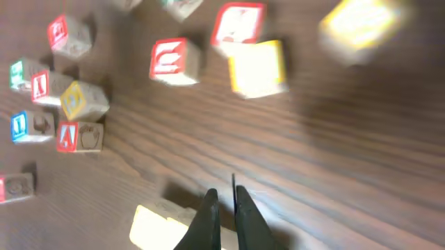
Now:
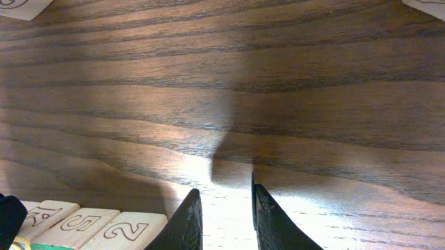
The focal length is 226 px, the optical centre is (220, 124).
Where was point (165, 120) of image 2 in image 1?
[327, 193]
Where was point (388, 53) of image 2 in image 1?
out of view
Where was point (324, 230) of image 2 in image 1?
out of view
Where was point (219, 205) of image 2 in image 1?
out of view
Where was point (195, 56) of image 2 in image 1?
[366, 163]
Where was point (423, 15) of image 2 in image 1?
out of view
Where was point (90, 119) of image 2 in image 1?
[265, 171]
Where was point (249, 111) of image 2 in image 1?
[396, 211]
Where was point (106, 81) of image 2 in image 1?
[290, 153]
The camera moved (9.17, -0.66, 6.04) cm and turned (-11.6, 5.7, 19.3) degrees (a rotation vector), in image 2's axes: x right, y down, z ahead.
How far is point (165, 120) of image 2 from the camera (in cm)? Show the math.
Same point in image 1: (327, 193)
Lens distortion: small
Without the rotation = (327, 193) rotated by (11.6, -5.7, -19.3) degrees = (307, 112)
Disparity in x = 307 - 165 = 142 px
Pixels from centre = 307 - 220 = 87 px
Depth = (focal length * move right - pixels from centre * move ahead) / disparity = (226 * 9.17 - 87 * 6.04) / 142 = (2072.42 - 525.48) / 142 = 1546.94 / 142 = 10.9 cm
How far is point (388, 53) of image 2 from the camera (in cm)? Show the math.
Same point in image 1: out of view, so can't triangulate
Depth by eye: about 7.8 cm
